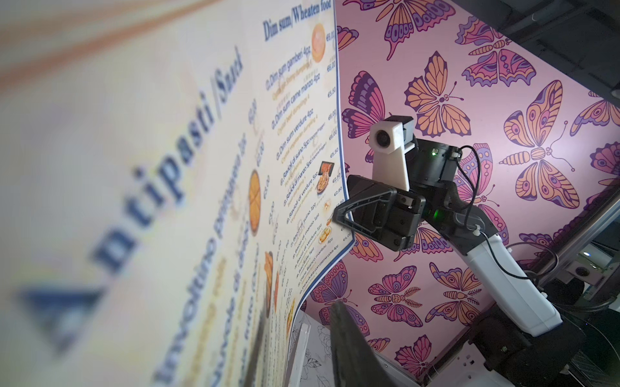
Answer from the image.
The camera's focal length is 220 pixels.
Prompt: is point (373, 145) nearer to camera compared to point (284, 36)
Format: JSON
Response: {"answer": false}

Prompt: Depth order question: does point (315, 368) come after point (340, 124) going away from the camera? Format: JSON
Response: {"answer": true}

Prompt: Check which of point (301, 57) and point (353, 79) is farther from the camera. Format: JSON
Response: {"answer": "point (353, 79)"}

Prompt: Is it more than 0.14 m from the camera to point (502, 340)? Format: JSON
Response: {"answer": true}

